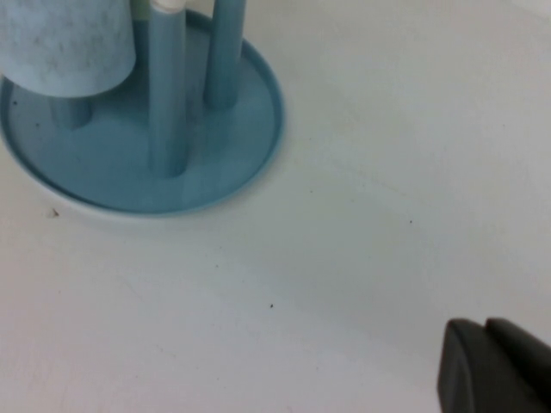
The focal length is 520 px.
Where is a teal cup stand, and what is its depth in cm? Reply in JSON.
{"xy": [169, 142], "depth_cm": 31.3}
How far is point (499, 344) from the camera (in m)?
0.102
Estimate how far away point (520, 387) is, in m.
0.088
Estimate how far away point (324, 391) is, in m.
0.295
